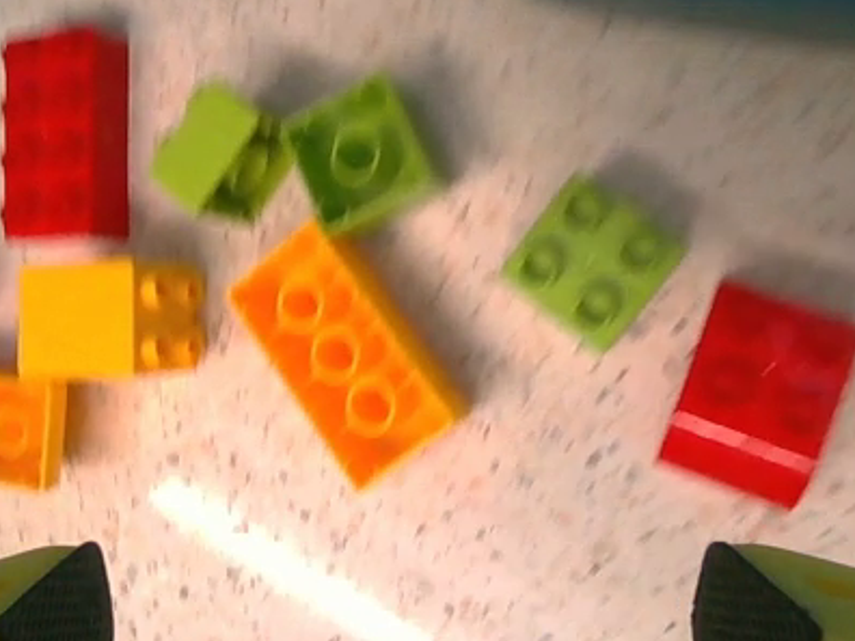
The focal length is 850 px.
At full length, the long orange brick at pixel (344, 352) measures close to 2.5 inches.
The estimated width of the long red brick at pixel (65, 132) is 1.4 inches.
From the viewpoint of this photo, the long orange brick at pixel (344, 352) is 8.5 inches away.
The depth at the square red brick at pixel (765, 389) is 7.2 inches.
Width-wise, the long orange brick at pixel (344, 352) comes in at 1.3 inches.
Of the square green brick at pixel (592, 260) and the long red brick at pixel (65, 132), the camera is closer to the square green brick.
